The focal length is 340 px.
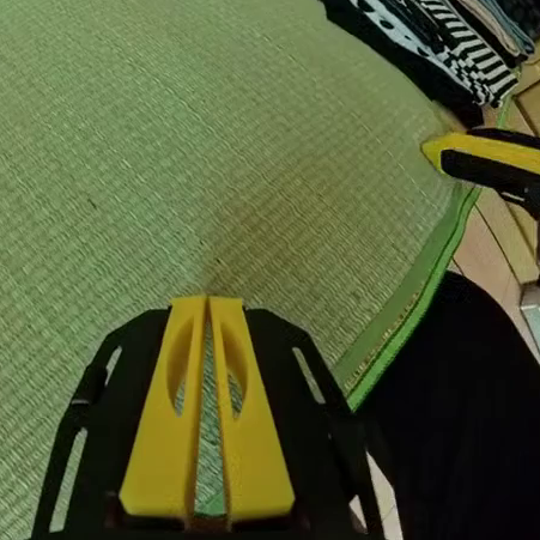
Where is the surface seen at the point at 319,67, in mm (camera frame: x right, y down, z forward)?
(58, -214, 326)

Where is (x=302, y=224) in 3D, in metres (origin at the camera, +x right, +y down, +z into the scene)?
(0.025, -0.035, 0.256)

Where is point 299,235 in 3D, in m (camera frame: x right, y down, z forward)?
(0.023, -0.026, 0.252)

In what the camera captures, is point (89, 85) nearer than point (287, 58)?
Yes

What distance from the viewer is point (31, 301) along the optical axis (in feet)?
0.539

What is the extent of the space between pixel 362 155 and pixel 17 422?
1.121 feet

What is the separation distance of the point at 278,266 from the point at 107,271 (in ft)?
0.378

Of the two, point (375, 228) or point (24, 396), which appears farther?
point (375, 228)

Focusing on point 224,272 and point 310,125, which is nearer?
point 224,272

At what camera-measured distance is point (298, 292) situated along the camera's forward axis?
0.239m

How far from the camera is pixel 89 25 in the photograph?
9.30 inches

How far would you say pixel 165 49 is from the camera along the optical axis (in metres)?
0.258

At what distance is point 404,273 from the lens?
28.7 centimetres

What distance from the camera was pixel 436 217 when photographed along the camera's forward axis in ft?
1.071

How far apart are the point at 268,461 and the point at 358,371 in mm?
199

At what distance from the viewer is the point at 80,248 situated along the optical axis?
185mm

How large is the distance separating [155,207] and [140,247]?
0.030m

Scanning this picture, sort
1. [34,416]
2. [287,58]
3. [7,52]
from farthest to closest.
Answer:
1. [287,58]
2. [7,52]
3. [34,416]

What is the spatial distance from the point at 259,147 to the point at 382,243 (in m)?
0.129

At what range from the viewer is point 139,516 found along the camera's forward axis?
0.051 metres

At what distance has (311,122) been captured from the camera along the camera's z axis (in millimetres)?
293

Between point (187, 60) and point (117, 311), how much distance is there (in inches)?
8.91

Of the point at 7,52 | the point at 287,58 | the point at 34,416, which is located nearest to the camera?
the point at 34,416
